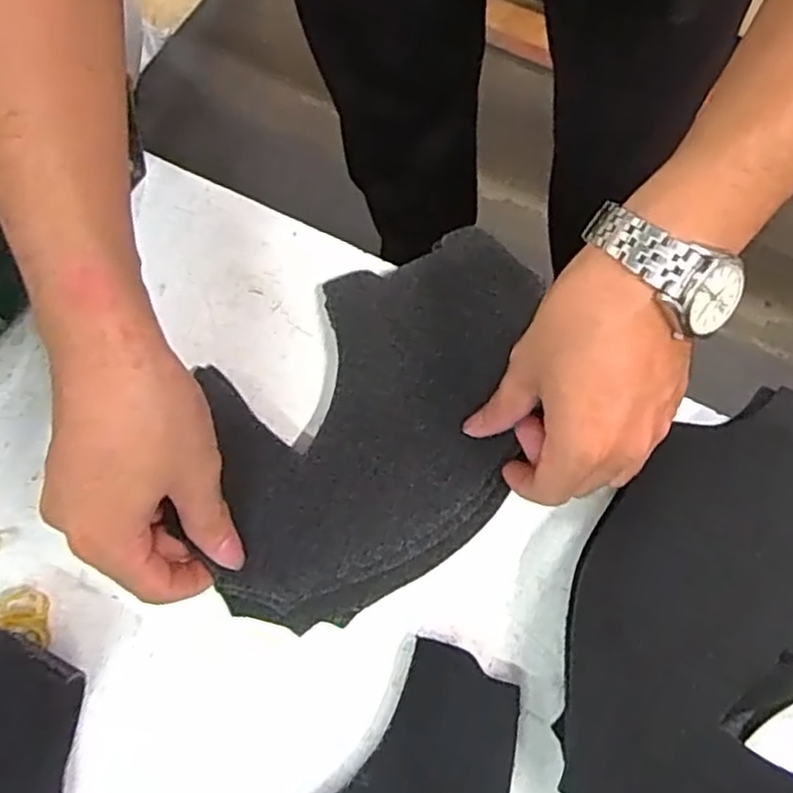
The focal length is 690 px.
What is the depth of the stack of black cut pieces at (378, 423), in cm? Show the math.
Edge pixels: (345, 274), (343, 624)
True size ≈ 20.3 cm
Size in the image = √((345 − 343)² + (624 − 274)²) = 350 px
Distance from the camera = focal length × true size ÷ size in the image = 690 × 20.3 ÷ 350 = 40.0 cm
